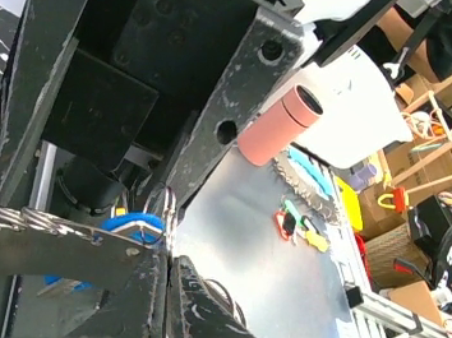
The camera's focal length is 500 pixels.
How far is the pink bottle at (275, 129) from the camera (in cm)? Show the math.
Physical size ≈ 14.2 cm
Opposite edges: (245, 157), (312, 96)
Size in the image = √((312 - 245)² + (157 - 96)²) = 91 px
Depth = focal length × physical size / size in the image = 500 × 14.2 / 91 = 78.0 cm
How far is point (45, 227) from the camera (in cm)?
14.3
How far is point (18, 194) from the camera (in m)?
0.494
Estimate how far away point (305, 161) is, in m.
0.956
